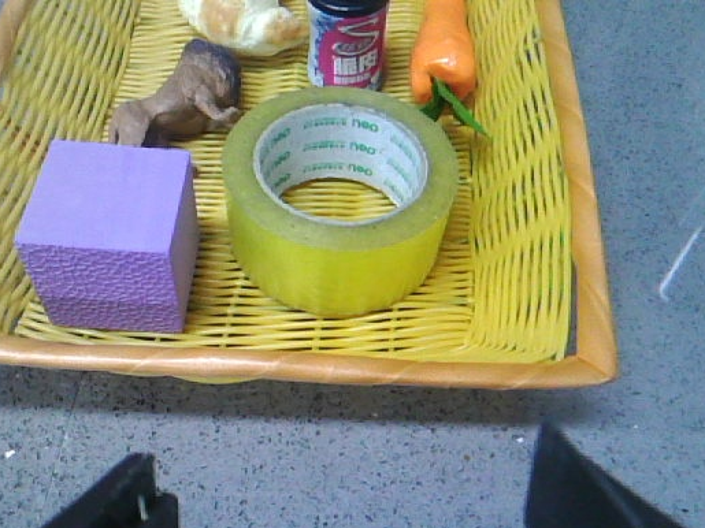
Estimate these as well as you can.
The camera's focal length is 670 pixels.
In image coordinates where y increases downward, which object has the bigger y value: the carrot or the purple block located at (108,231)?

the purple block

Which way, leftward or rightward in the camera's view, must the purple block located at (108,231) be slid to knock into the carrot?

rightward

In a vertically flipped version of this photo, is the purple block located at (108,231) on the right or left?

left

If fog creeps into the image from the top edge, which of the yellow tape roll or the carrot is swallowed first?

the carrot

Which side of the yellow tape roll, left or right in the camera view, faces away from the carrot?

left

